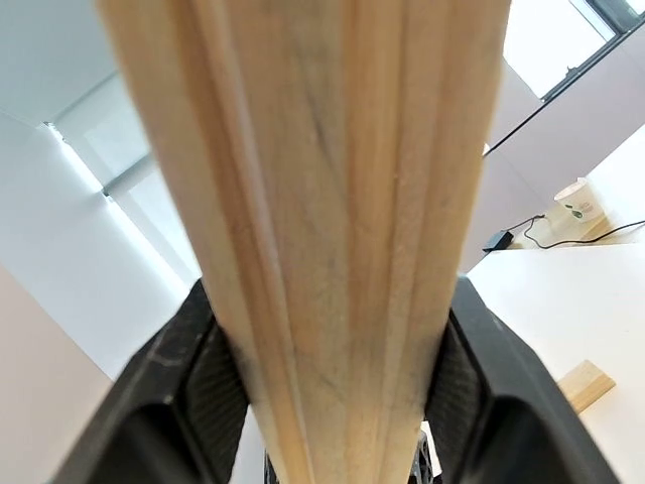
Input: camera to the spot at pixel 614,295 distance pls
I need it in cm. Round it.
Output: 46 centimetres.
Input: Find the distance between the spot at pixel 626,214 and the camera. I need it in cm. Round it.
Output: 64 centimetres.
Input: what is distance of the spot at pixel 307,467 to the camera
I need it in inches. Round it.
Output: 3 inches.
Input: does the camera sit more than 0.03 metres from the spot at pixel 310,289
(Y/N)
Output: Y.
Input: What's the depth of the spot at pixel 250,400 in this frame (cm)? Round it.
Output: 8 centimetres.
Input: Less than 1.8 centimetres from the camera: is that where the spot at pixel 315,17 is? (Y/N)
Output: N.
